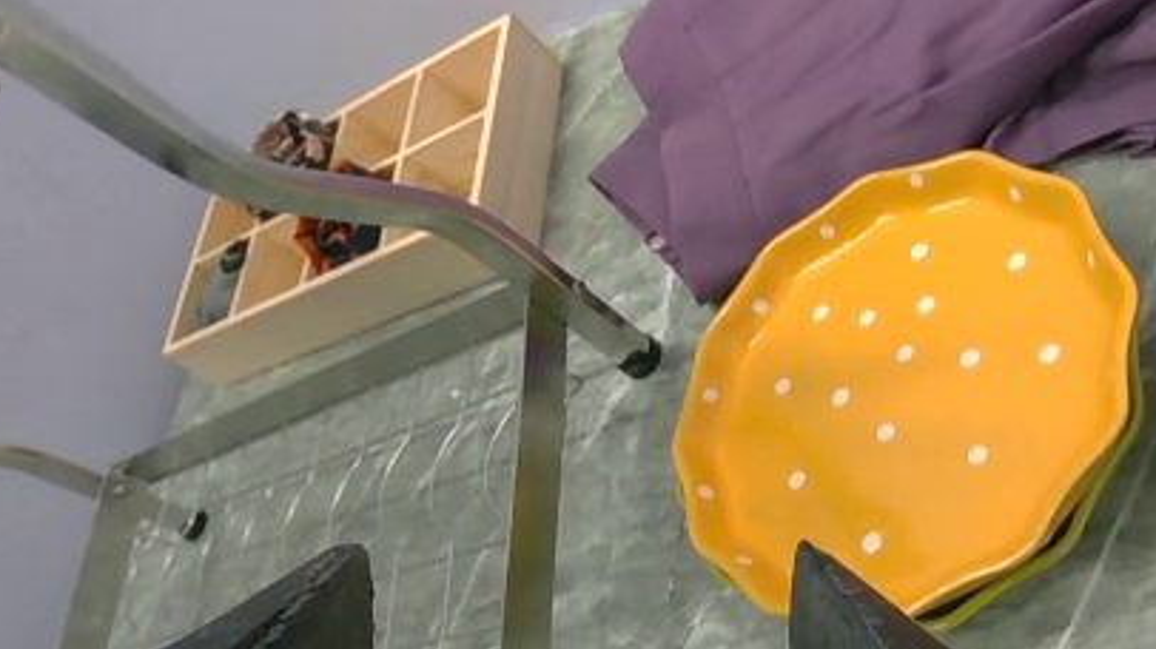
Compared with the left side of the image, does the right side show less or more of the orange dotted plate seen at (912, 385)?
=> more
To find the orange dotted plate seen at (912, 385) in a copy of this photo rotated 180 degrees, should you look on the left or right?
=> left
